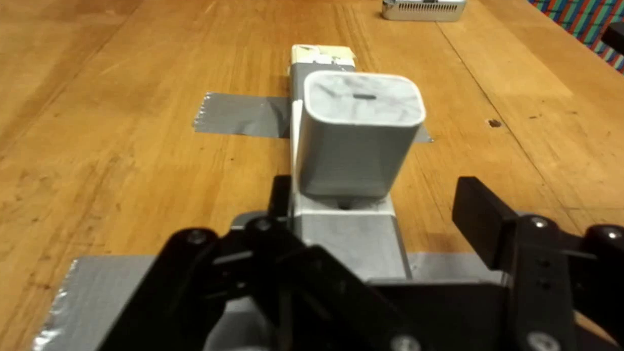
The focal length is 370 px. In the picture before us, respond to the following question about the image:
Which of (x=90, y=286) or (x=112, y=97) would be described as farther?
(x=112, y=97)

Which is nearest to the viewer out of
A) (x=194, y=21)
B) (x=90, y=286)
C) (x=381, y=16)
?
(x=90, y=286)

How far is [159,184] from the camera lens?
199mm

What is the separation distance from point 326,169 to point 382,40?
257 mm

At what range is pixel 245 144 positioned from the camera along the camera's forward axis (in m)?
0.228

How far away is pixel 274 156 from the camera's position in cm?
22.1

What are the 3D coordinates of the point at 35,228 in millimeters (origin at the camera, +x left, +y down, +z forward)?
(128, 24, 173)

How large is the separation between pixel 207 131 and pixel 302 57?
83 mm

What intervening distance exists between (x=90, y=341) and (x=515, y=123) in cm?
27.8

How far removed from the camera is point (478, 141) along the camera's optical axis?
0.246 m

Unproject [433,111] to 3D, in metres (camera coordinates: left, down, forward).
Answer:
(-0.088, -0.047, 0.269)

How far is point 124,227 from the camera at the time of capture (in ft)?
0.579

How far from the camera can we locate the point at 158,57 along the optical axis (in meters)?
0.303

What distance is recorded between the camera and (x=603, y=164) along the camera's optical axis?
234 mm

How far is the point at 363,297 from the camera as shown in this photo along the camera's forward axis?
0.078m

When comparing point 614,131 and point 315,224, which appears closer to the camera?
point 315,224

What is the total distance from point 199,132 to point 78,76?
11.8 cm

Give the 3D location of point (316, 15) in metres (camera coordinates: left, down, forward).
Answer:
(-0.005, -0.169, 0.395)

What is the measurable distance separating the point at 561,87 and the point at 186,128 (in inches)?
11.83

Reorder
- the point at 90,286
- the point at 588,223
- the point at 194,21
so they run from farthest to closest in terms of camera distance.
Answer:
1. the point at 194,21
2. the point at 588,223
3. the point at 90,286

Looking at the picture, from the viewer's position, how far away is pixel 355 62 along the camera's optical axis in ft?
1.051

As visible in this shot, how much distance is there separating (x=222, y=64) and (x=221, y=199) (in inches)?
5.97

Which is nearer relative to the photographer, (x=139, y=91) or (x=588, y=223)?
(x=588, y=223)
